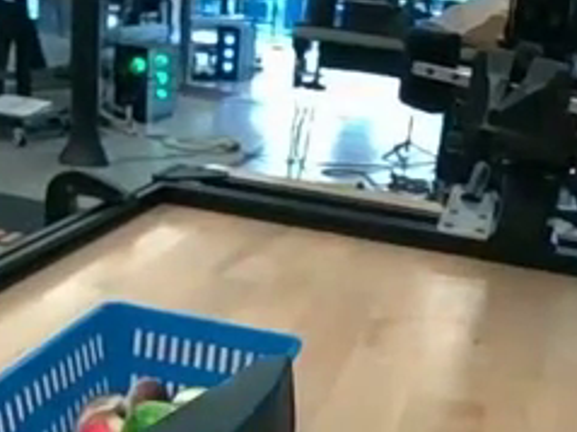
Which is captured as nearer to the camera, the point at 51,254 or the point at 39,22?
the point at 51,254

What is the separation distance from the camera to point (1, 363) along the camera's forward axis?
1.578ft

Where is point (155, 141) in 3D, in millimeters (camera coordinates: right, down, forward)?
(-664, -377, 4188)

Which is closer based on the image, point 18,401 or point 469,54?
point 18,401

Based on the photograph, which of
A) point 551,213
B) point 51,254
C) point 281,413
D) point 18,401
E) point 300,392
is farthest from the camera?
point 551,213

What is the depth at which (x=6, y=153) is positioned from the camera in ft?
13.342

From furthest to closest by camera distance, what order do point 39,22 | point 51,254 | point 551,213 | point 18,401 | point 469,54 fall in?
1. point 39,22
2. point 551,213
3. point 51,254
4. point 469,54
5. point 18,401

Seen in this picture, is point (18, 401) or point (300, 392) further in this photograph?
point (300, 392)

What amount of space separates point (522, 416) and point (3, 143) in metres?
4.147

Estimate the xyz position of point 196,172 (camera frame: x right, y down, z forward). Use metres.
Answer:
(-0.095, -0.045, 0.863)

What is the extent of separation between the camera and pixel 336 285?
25.24 inches

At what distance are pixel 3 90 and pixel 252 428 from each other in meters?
4.898

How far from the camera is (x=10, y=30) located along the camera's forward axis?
4556 mm

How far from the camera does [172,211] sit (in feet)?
2.585

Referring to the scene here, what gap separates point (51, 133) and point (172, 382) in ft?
13.997

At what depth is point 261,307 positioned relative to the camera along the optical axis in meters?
0.587

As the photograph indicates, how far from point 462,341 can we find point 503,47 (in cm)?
22.1

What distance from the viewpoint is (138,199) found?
0.767 metres

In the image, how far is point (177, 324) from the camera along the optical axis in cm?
42.8

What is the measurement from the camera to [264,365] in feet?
0.330

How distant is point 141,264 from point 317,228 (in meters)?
0.196

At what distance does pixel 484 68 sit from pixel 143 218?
1.188 feet

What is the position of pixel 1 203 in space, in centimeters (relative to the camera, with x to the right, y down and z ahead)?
(-114.4, -4.1, 335.1)
